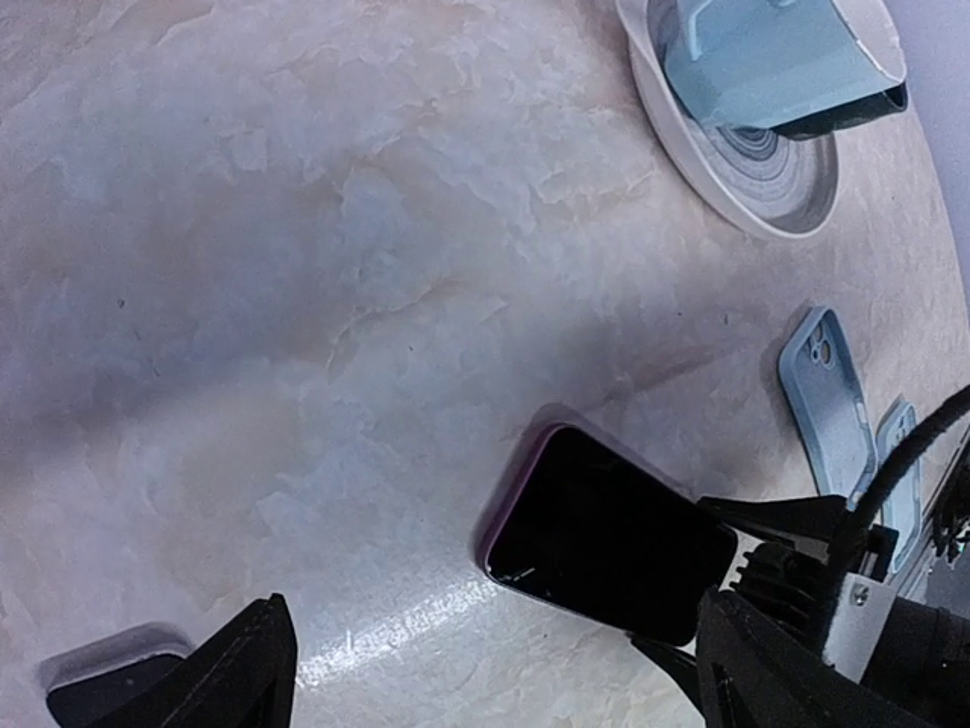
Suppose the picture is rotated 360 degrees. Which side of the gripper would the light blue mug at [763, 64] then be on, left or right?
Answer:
right
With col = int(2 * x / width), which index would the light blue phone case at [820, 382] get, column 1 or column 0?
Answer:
column 1
